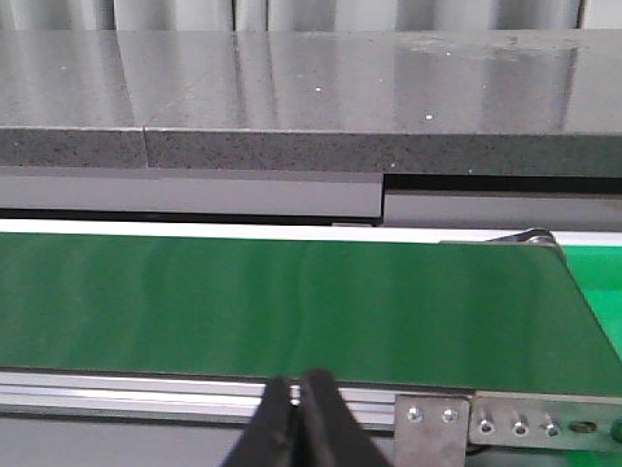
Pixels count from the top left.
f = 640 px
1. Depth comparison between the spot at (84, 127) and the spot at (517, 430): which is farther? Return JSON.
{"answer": "spot at (84, 127)"}
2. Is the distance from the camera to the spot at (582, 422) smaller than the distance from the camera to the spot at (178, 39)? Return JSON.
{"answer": true}
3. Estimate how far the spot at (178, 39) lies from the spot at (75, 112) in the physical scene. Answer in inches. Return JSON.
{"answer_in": 18.2}
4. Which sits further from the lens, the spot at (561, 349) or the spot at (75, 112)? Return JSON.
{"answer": "spot at (75, 112)"}
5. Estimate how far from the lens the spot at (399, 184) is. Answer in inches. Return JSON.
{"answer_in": 23.9}
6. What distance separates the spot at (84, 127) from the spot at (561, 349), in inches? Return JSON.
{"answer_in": 18.0}
